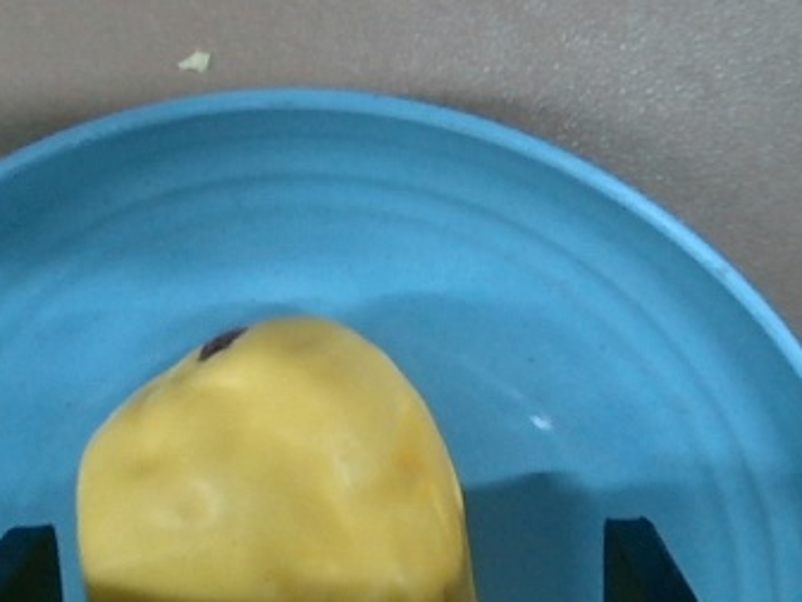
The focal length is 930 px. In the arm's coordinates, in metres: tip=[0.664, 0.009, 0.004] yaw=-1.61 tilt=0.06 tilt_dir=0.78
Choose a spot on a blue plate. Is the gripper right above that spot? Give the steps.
Blue plate: at (605, 373)
Going straight down, the gripper lands at: (334, 545)
Error right in the picture ≈ 0.048 m
Error up in the picture ≈ 0.031 m
Picture right, in the arm's axes = (cos(yaw), sin(yaw)) = (cos(-1.61), sin(-1.61)) = (-0.039, -0.999)
Picture up, in the arm's axes = (-sin(yaw), cos(yaw)) = (0.999, -0.039)
Move = error right × picture right + error up × picture up = 0.048 × (-0.039, -0.999) + 0.031 × (0.999, -0.039) = (0.029, -0.049) m
New position = tip + move = (0.664, 0.009) + (0.029, -0.049) = (0.693, -0.040) m
Length of the move = √(0.029² + (-0.049)²) = 0.057 m
Lined up (within 0.02 m)? 0.057 ≥ 0.02, so no
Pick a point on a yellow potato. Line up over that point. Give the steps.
Yellow potato: at (270, 502)
Going straight down, the gripper lands at: (334, 545)
Error right in the picture ≈ -0.005 m
Error up in the picture ≈ 0.021 m
Picture right, in the arm's axes = (cos(yaw), sin(yaw)) = (cos(-1.61), sin(-1.61)) = (-0.039, -0.999)
Picture up, in the arm's axes = (-sin(yaw), cos(yaw)) = (0.999, -0.039)
Move = error right × picture right + error up × picture up = -0.005 × (-0.039, -0.999) + 0.021 × (0.999, -0.039) = (0.021, 0.004) m
New position = tip + move = (0.664, 0.009) + (0.021, 0.004) = (0.685, 0.013) m
Length of the move = √(0.021² + 0.004²) = 0.021 m
Lined up before the move (within 0.02 m)? 0.021 ≥ 0.02, so no
